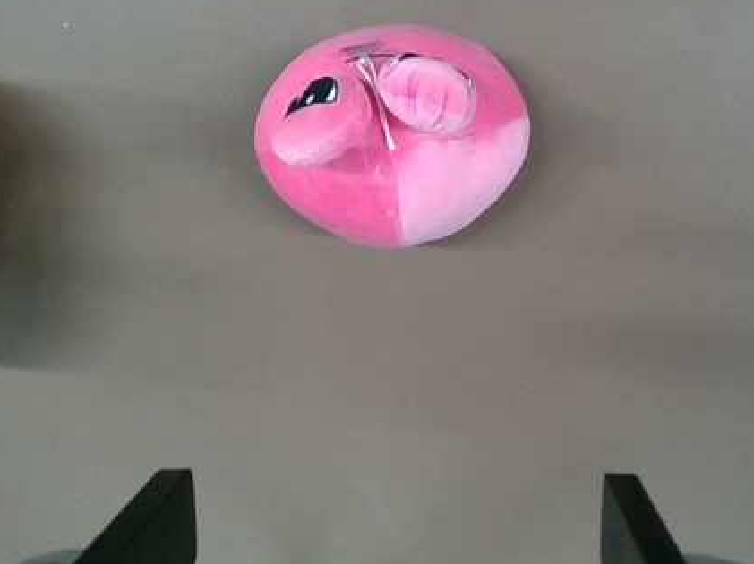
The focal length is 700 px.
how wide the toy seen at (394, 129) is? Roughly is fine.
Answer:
Best guess: 16 centimetres.
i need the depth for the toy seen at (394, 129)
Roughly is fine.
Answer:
I'd say 40 centimetres.
